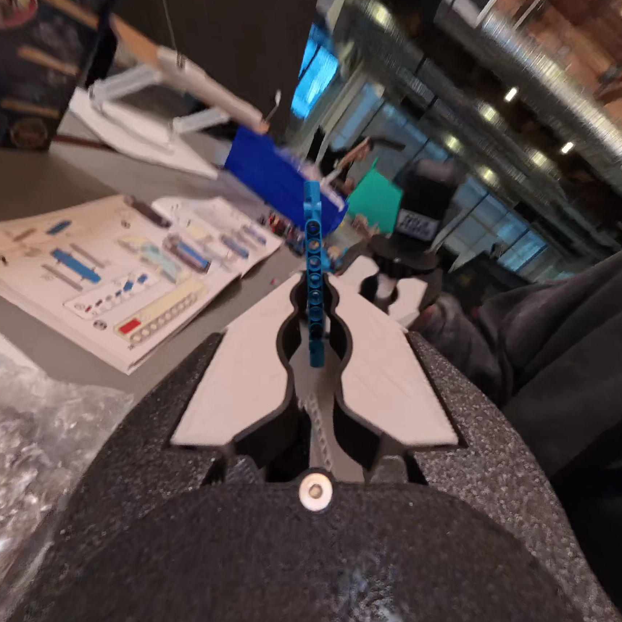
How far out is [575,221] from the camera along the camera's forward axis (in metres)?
4.72

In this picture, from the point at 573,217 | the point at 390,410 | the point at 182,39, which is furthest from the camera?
the point at 573,217

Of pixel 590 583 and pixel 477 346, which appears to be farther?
pixel 477 346

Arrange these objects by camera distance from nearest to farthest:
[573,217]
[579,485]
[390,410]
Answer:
[390,410] < [579,485] < [573,217]

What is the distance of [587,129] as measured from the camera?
2854mm

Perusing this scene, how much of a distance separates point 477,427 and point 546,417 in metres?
0.31

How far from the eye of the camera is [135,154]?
16.06 inches

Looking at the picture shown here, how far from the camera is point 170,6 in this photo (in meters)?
0.32

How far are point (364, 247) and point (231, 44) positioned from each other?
374mm

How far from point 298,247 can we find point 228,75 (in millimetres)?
278

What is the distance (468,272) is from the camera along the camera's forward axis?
5.248 feet

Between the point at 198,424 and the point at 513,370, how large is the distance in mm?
420

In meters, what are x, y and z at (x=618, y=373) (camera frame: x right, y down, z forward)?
(0.281, 0.057, 0.259)

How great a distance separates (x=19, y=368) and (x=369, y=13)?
247.01 inches

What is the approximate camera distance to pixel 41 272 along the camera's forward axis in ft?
0.62

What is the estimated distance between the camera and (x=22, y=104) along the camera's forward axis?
0.24m

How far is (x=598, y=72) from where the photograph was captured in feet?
9.86

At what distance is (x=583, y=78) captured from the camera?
307.0 cm

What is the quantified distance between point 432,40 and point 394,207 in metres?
4.40

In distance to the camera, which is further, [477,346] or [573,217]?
[573,217]

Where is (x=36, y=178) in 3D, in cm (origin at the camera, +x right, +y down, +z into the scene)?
(-23.3, -11.3, 25.2)

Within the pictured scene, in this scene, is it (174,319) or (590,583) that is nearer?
(590,583)

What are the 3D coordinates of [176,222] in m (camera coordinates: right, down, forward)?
(-0.149, -0.100, 0.329)
